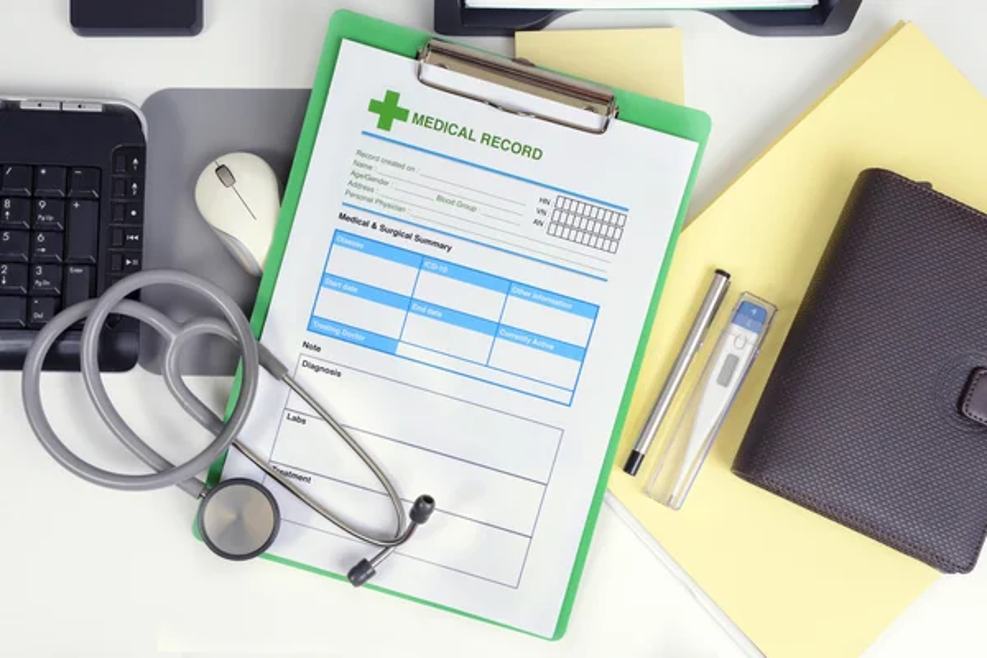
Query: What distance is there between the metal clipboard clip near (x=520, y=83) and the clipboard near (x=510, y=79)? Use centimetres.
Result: 0.6 centimetres.
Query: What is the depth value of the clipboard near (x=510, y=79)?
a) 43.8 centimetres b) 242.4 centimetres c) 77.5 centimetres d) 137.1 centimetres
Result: c) 77.5 centimetres
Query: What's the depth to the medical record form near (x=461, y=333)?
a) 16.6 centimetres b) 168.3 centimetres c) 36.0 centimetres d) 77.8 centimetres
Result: d) 77.8 centimetres
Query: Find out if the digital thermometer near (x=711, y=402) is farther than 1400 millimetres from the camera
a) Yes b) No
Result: b) No
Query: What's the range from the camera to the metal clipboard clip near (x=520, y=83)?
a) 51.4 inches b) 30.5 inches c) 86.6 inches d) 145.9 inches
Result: b) 30.5 inches
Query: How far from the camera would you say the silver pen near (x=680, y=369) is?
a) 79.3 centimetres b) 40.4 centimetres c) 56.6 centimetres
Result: a) 79.3 centimetres
